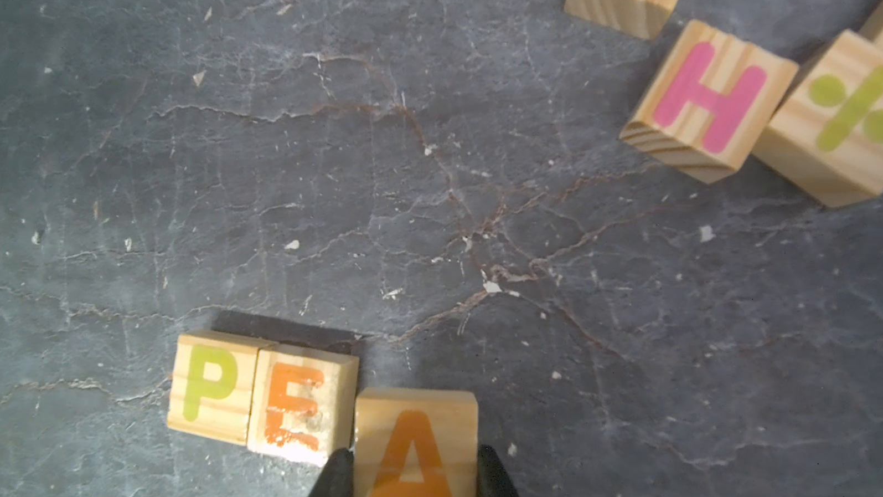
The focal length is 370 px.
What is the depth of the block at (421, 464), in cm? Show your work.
Physical span ≈ 2.7 cm
Endpoints: (354, 463), (476, 465)
Apparent span = √((476 − 354)² + (465 − 463)²) = 122 px
Distance from the camera = focal length × physical span / apparent span = 370 × 2.7 / 122 = 8.2 cm
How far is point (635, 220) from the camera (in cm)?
11.5
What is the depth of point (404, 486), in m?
0.080
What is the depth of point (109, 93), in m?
0.156
